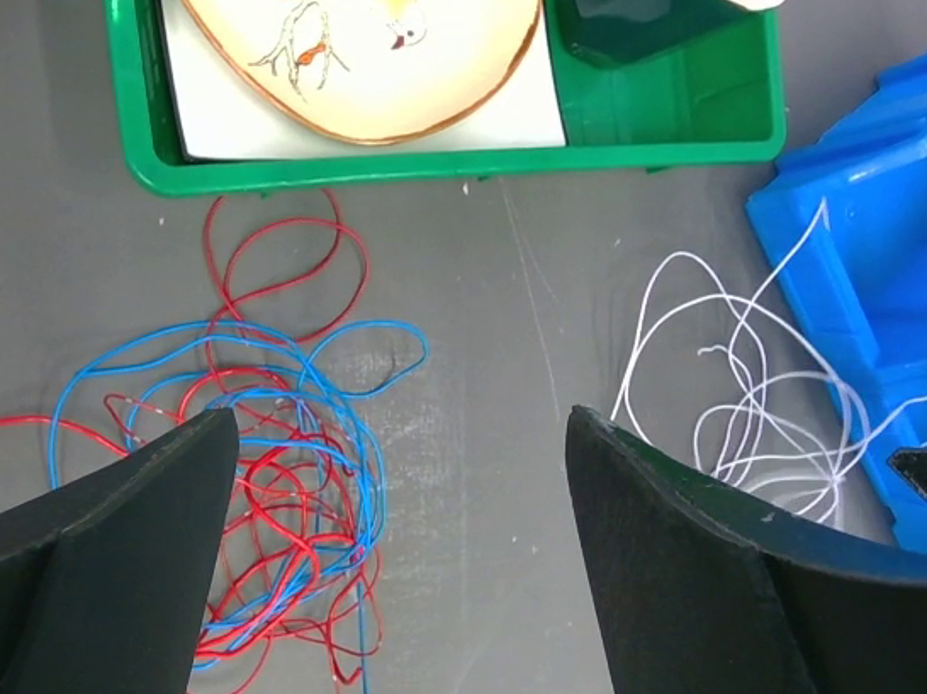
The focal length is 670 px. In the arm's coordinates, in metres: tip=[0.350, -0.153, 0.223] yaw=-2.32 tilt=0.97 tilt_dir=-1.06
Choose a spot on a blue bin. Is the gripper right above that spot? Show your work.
Blue bin: at (856, 319)
Going straight down, the gripper lands at: (241, 389)
Offset right in the image ≈ 0.389 m
Offset up in the image ≈ 0.040 m
Image right, in the arm's axes = (cos(yaw), sin(yaw)) = (cos(-2.32), sin(-2.32)) = (-0.681, -0.732)
Image up, in the arm's axes = (-sin(yaw), cos(yaw)) = (0.732, -0.681)
Move = offset right × image right + offset up × image up = 0.389 × (-0.681, -0.732) + 0.040 × (0.732, -0.681) = (-0.236, -0.312) m
Target = tip + move = (0.350, -0.153) + (-0.236, -0.312) = (0.114, -0.465) m
Distance to move = √((-0.236)² + (-0.312)²) = 0.391 m
Lined up (within 0.02 m)? 0.391 ≥ 0.02, so no
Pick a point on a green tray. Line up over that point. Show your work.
Green tray: at (702, 104)
Going straight down, the gripper lands at: (241, 389)
Offset right in the image ≈ 0.292 m
Offset up in the image ≈ 0.180 m
Image right, in the arm's axes = (cos(yaw), sin(yaw)) = (cos(-2.32), sin(-2.32)) = (-0.681, -0.732)
Image up, in the arm's axes = (-sin(yaw), cos(yaw)) = (0.732, -0.681)
Move = offset right × image right + offset up × image up = 0.292 × (-0.681, -0.732) + 0.180 × (0.732, -0.681) = (-0.067, -0.336) m
Target = tip + move = (0.350, -0.153) + (-0.067, -0.336) = (0.283, -0.489) m
Distance to move = √((-0.067)² + (-0.336)²) = 0.343 m
Lined up before the move (within 0.02 m)? 0.343 ≥ 0.02, so no
